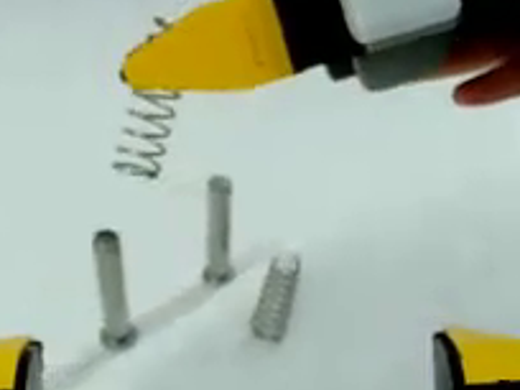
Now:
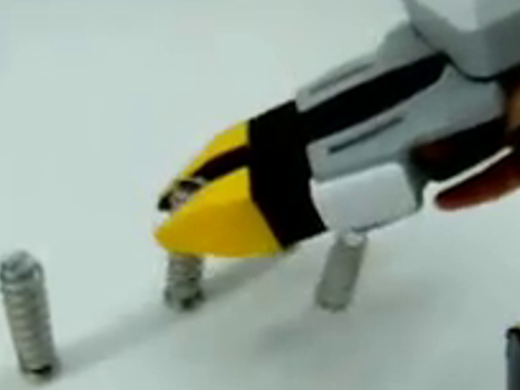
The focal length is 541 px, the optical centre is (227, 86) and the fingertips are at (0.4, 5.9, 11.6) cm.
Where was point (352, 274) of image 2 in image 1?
[287, 302]
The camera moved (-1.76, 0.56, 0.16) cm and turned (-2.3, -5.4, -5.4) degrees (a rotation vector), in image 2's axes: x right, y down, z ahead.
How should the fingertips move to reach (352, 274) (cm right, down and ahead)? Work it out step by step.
In image 1: (287, 302)
Lens distortion: too large to triangulate
Depth ~ 23.7 cm
Right of the camera ~ 5.8 cm
Down from the camera ~ 8.8 cm
From the fingertips = (right, down, depth) - fingertips = (5.8, 8.8, 23.7) - (0.4, 5.9, 11.6) = (5.4, 2.9, 12.1) cm
Between the fingers? no
